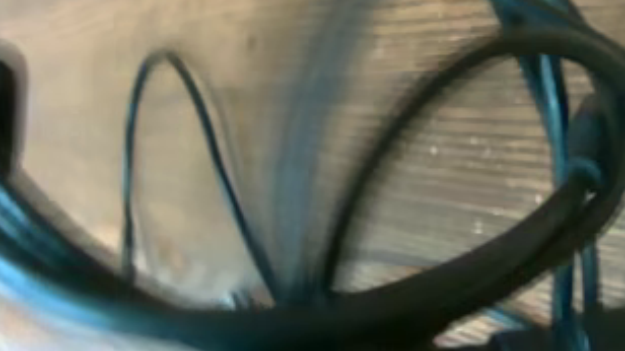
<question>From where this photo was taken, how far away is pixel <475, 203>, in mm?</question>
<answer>202 mm.</answer>
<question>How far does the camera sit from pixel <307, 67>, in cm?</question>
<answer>26.3 cm.</answer>
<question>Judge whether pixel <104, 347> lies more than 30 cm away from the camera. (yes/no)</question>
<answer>Yes.</answer>
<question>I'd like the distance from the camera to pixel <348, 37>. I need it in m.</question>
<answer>0.241 m.</answer>
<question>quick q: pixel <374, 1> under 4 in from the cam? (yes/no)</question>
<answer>No.</answer>
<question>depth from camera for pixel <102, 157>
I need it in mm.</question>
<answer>464 mm.</answer>
